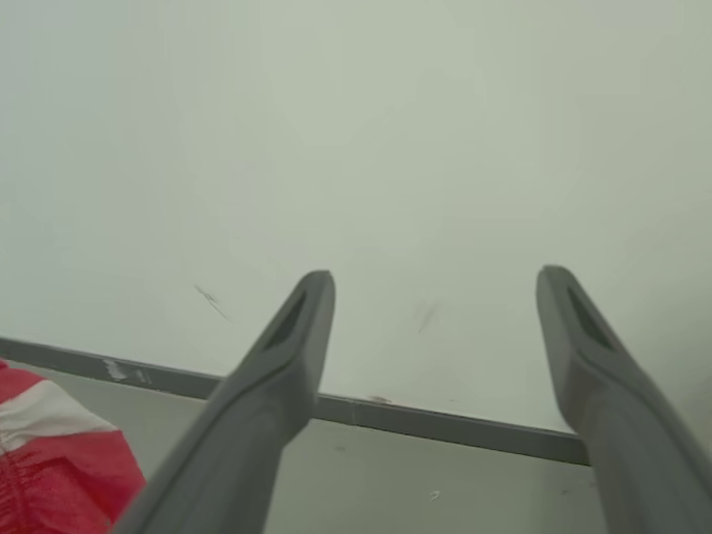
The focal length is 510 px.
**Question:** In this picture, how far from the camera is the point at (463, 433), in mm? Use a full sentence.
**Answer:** In camera coordinates, the point at (463, 433) has a depth of 565 mm.

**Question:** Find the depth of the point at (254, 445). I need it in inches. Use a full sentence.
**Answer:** The range from the camera to the point at (254, 445) is 3.0 in.

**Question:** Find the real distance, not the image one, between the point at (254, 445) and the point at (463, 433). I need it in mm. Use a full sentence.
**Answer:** The vector from the point at (254, 445) to the point at (463, 433) has a length of 533 mm.

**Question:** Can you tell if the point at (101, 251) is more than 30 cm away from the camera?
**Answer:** Yes

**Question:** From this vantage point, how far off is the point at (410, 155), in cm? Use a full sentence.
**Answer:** Looking through the camera, the point at (410, 155) is about 40.7 cm away.

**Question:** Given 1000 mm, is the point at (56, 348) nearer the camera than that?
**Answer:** Yes

